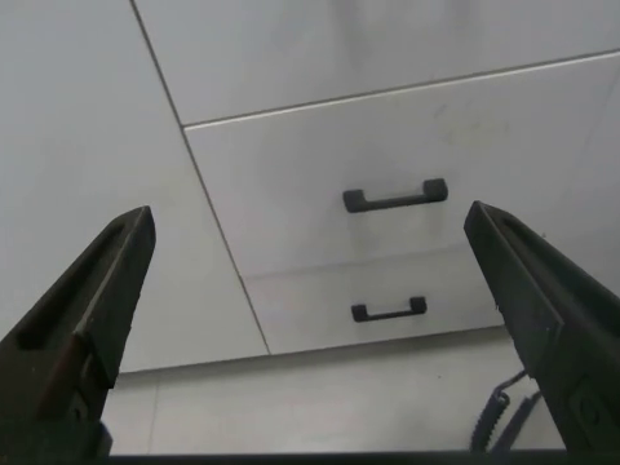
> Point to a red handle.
I'd need a view that shows the red handle, and this one doesn't.
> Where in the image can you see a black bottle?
I can't answer that: there isn't a black bottle in the photo.
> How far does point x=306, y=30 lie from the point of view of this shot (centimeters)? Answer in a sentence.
The range from the camera to point x=306, y=30 is 30.5 cm.
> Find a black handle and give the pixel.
x=394, y=198
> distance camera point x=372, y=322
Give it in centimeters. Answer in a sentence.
Point x=372, y=322 sits 59.8 cm from the camera.
